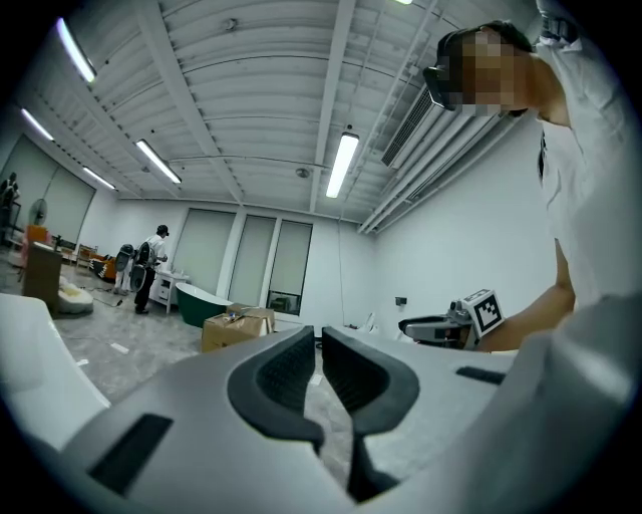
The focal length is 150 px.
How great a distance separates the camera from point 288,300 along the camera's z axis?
3210 millimetres

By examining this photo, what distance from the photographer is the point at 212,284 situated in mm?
2999

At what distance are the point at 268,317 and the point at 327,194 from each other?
1.998m

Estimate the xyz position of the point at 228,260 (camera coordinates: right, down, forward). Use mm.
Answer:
(-2069, 129, 3067)

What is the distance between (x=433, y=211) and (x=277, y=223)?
3.076m

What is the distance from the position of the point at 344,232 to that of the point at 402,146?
2310mm

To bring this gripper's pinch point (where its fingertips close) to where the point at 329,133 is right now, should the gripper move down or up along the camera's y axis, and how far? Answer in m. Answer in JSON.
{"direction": "up", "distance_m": 1.556}

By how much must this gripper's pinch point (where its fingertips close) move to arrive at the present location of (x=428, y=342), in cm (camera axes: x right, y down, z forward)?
(19.2, 11.1, 11.3)

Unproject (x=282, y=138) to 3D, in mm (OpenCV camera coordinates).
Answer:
(-515, -1560, 1694)

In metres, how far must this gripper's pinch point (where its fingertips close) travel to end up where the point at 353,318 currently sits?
3.343

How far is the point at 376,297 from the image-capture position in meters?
3.056

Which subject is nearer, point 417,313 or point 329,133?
point 329,133

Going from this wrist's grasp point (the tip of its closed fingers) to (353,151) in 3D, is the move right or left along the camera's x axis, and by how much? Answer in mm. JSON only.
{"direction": "right", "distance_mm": 353}

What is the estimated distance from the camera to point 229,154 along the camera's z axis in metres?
1.960

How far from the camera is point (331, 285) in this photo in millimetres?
3217

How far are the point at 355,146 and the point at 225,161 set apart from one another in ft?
7.193

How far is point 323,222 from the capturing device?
11.558 feet

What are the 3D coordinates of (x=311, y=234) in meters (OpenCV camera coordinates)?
(-0.219, -0.467, 3.431)

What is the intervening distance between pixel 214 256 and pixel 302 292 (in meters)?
2.256

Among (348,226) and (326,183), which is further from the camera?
(348,226)

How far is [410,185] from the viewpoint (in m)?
1.805

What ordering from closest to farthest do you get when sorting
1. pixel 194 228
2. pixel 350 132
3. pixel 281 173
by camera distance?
pixel 350 132 → pixel 281 173 → pixel 194 228

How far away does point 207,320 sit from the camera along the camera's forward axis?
1522mm

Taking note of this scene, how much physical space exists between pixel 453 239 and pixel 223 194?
14.468 feet

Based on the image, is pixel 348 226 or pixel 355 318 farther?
pixel 348 226

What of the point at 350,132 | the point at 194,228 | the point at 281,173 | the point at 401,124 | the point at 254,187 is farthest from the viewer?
the point at 194,228

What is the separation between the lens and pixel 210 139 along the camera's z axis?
1.579 meters
